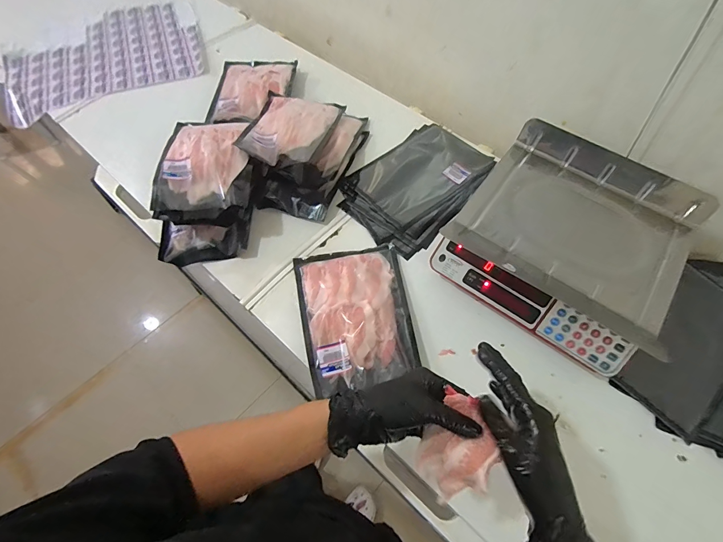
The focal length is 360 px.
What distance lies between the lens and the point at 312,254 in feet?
2.328

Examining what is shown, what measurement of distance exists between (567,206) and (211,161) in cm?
67.2

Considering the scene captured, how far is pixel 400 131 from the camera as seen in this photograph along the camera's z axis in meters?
0.882

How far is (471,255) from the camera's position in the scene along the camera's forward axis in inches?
24.94

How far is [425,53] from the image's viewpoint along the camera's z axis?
2.914 ft

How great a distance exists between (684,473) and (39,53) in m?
1.753

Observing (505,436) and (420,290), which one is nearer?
(505,436)

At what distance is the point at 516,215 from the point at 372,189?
31.0cm

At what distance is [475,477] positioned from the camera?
36.5 cm

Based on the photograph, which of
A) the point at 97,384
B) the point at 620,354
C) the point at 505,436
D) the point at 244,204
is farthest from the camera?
the point at 97,384

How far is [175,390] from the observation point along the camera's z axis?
1644 mm

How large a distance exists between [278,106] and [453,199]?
46.2cm

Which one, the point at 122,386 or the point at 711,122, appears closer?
the point at 711,122

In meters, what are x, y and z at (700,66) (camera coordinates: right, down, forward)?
(0.535, -0.322, 0.549)

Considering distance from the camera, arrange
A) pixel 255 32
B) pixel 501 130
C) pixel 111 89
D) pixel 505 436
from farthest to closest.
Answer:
1. pixel 255 32
2. pixel 111 89
3. pixel 501 130
4. pixel 505 436

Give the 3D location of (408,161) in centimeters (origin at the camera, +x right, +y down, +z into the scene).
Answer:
(11.1, -26.1, 83.9)

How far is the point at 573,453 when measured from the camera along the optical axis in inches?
22.04

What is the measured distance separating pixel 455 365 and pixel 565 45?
64.9 cm

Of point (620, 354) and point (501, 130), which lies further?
point (501, 130)

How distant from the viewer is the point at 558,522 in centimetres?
33.1

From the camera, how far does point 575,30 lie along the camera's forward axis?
0.654 meters

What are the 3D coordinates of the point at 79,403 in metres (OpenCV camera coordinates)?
(-1.171, 0.550, 1.515)

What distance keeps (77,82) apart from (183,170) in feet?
1.986
